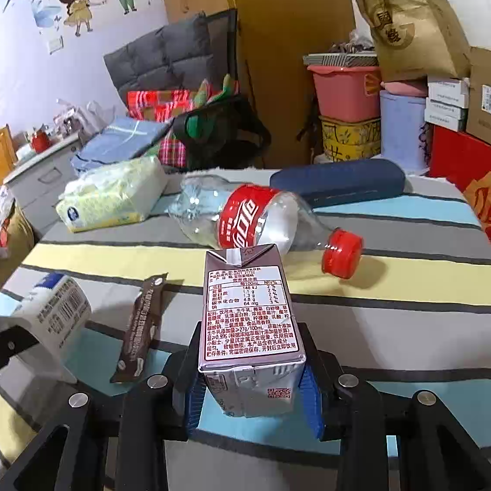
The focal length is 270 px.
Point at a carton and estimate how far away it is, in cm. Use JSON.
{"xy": [251, 349], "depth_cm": 8.8}
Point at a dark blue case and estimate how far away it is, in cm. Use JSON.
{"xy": [364, 179], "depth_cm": 24.1}
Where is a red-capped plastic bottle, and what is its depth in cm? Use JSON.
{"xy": [217, 212], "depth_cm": 18.1}
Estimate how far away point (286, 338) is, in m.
0.090
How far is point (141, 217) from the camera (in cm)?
29.1
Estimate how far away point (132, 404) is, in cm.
6.4
